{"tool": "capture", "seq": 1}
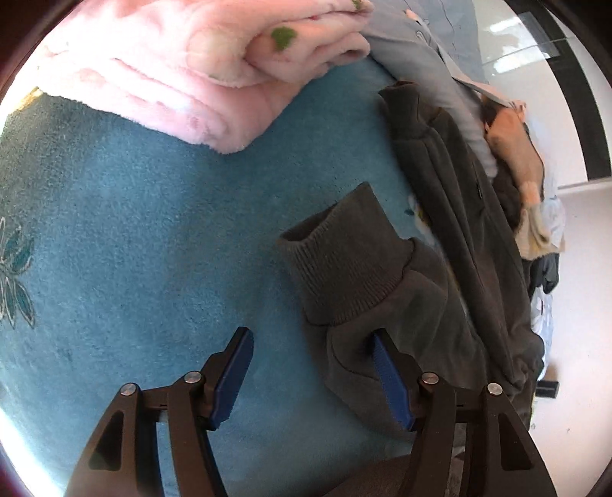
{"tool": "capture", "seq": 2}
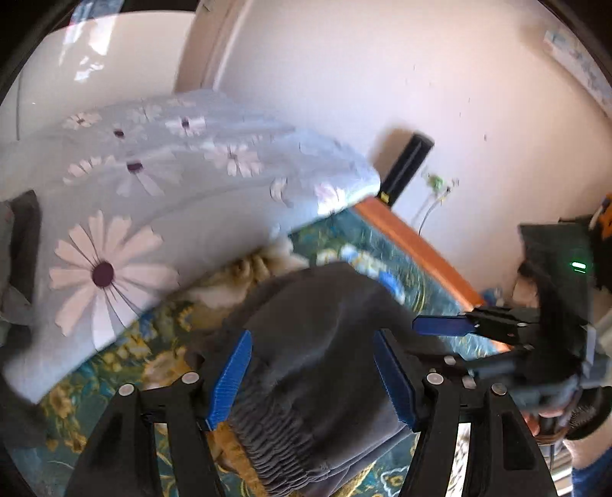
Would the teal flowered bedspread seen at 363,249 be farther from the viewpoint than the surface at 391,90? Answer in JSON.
{"value": false}

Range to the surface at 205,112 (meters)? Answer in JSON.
{"value_m": 0.637}

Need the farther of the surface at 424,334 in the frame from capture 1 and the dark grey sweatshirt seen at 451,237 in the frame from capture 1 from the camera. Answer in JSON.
{"value": "dark grey sweatshirt seen at 451,237 in the frame from capture 1"}

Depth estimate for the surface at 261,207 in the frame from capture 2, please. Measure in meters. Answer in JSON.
{"value_m": 0.373}

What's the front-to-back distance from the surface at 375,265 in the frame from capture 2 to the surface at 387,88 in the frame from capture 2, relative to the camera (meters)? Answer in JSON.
{"value_m": 0.534}

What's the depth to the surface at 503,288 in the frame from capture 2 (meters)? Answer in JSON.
{"value_m": 1.205}

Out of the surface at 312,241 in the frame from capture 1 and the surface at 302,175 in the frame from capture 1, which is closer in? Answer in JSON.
{"value": "surface at 312,241 in the frame from capture 1"}

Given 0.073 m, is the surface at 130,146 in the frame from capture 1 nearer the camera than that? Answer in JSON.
{"value": false}

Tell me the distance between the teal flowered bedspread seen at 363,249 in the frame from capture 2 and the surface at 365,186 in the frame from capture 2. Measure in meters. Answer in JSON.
{"value_m": 0.186}

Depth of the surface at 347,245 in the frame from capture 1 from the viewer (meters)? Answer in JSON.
{"value_m": 0.114}

